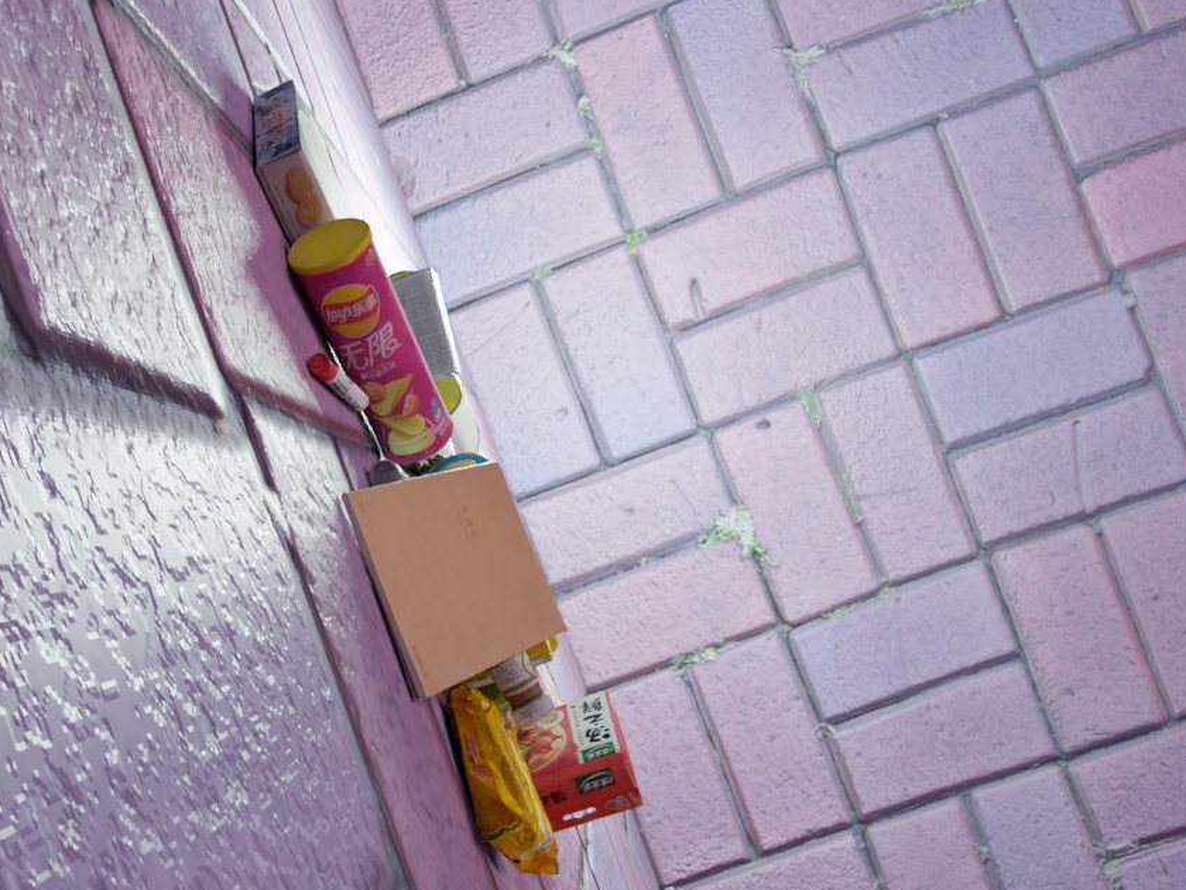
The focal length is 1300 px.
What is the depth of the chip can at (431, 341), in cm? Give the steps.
Edges: (396, 271), (456, 410)
Real size across the line of sight ~ 17.6 cm
Apparent size = sqrt((456 - 396)**2 + (410 - 271)**2) = 151 px
Distance = focal length * real size / apparent size = 1300 * 17.6 / 151 = 151.5 cm
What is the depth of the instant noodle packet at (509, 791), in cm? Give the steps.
Edges: (461, 684), (534, 874)
Real size across the line of sight ~ 15.2 cm
Apparent size = sqrt((534 - 461)**2 + (874 - 684)**2) = 204 px
Distance = focal length * real size / apparent size = 1300 * 15.2 / 204 = 96.9 cm
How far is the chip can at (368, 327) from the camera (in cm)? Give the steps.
Edges: (319, 225), (434, 456)
Real size across the line of sight ~ 21.6 cm
Apparent size = sqrt((434 - 319)**2 + (456 - 225)**2) = 258 px
Distance = focal length * real size / apparent size = 1300 * 21.6 / 258 = 108.8 cm
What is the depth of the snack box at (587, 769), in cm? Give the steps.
Edges: (560, 705), (599, 818)
Real size across the line of sight ~ 10.6 cm
Apparent size = sqrt((599 - 560)**2 + (818 - 705)**2) = 120 px
Distance = focal length * real size / apparent size = 1300 * 10.6 / 120 = 114.8 cm
